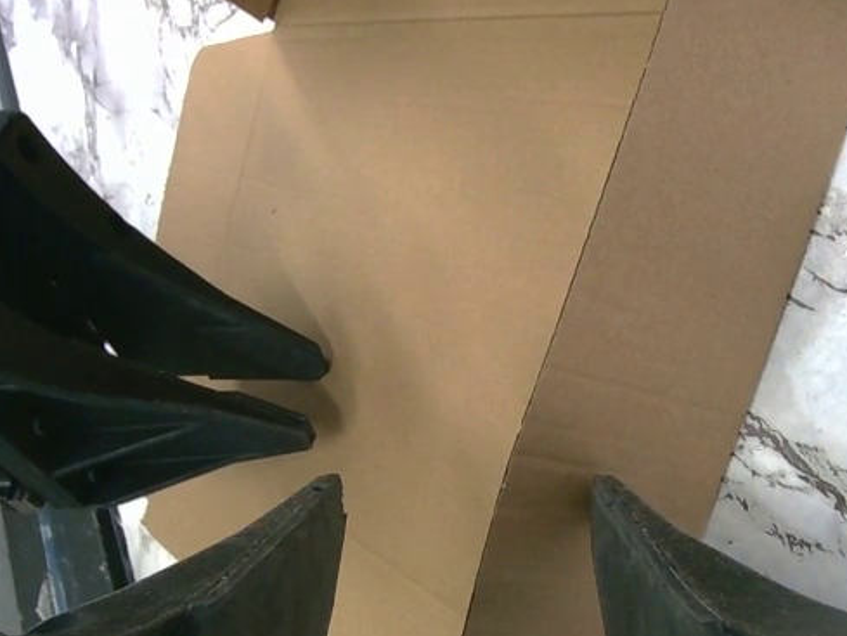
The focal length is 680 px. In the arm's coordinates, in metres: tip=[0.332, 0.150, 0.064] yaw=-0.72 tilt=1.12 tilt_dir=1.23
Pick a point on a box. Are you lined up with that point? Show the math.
Box: pixel (529, 198)
Spot straight below the gripper: (581, 490)
Offset right in the picture ≈ -0.011 m
Offset up in the picture ≈ 0.087 m
Picture right, in the arm's axes = (cos(yaw), sin(yaw)) = (cos(-0.72), sin(-0.72)) = (0.752, -0.659)
Picture up, in the arm's axes = (-sin(yaw), cos(yaw)) = (0.659, 0.752)
Move = offset right × picture right + offset up × picture up = -0.011 × (0.752, -0.659) + 0.087 × (0.659, 0.752) = (0.049, 0.073) m
Target = tip + move = (0.332, 0.150) + (0.049, 0.073) = (0.381, 0.223) m
Length of the move = √(0.049² + 0.073²) = 0.088 m
Lined up (within 0.02 m)? 0.088 ≥ 0.02, so no
